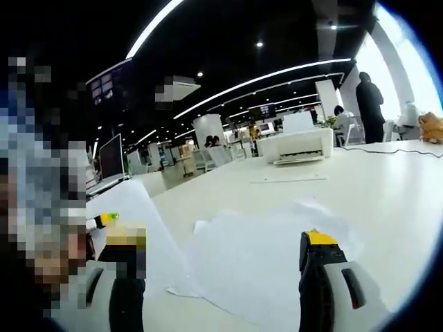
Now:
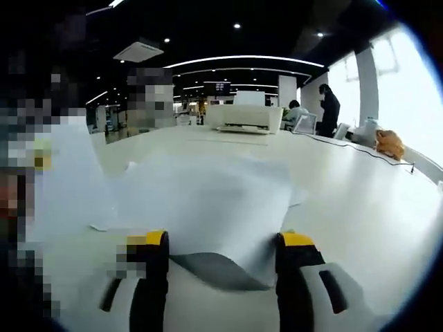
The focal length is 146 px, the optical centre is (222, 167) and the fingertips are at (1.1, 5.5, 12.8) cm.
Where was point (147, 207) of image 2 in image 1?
[219, 275]
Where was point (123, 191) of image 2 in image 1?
[194, 257]
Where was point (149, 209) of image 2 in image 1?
[221, 276]
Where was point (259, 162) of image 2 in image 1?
[319, 208]
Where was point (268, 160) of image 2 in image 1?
[327, 203]
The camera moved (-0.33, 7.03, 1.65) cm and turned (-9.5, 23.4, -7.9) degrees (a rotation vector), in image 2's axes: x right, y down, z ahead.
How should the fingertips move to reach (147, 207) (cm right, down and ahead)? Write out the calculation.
In image 1: (219, 275)
Lens distortion: too large to triangulate
Depth by eye ≈ 15.6 cm
Right of the camera ≈ -9.0 cm
Down from the camera ≈ 4.8 cm
From the fingertips = (right, down, depth) − fingertips = (-9.0, 4.8, 15.6) − (1.1, 5.5, 12.8) = (-10.1, -0.7, 2.8) cm
Between the fingers? no
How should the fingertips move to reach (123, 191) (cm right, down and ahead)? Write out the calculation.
In image 1: (194, 257)
Lens distortion: too large to triangulate
Depth by eye ≈ 18.4 cm
Right of the camera ≈ -15.0 cm
Down from the camera ≈ 3.7 cm
From the fingertips = (right, down, depth) − fingertips = (-15.0, 3.7, 18.4) − (1.1, 5.5, 12.8) = (-16.1, -1.8, 5.6) cm
Between the fingers? no
